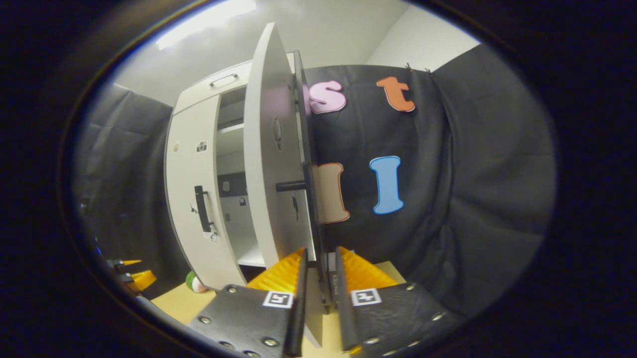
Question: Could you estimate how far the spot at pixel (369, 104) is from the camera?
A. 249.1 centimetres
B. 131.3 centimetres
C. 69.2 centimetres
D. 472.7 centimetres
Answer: C.

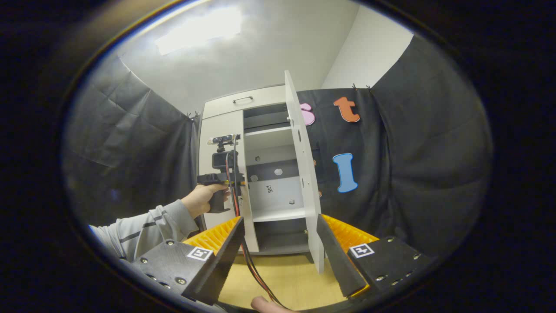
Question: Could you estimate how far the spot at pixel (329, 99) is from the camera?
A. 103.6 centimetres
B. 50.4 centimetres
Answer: A.

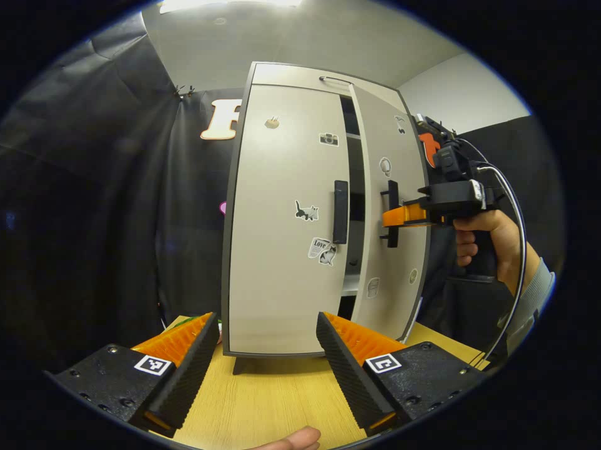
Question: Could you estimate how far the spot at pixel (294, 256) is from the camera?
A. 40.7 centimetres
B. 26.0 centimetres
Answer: A.

